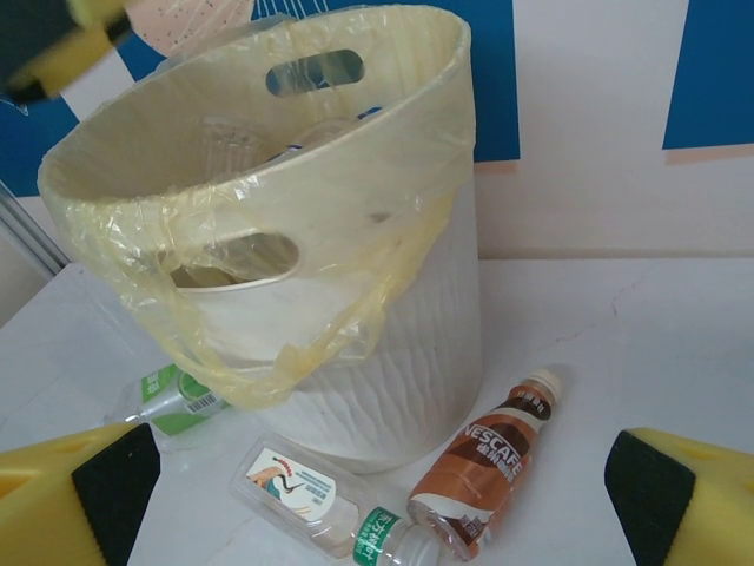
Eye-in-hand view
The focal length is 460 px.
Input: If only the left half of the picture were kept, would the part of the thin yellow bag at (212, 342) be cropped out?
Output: No
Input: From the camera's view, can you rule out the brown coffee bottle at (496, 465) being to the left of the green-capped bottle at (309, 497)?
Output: Yes
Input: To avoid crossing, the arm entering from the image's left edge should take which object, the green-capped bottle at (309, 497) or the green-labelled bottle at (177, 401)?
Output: The green-labelled bottle
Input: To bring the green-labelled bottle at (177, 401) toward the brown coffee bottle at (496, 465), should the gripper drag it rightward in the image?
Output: Yes
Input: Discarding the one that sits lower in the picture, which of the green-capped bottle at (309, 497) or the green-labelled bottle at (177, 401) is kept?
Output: The green-labelled bottle
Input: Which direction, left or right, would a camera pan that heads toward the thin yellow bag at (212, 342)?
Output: Left
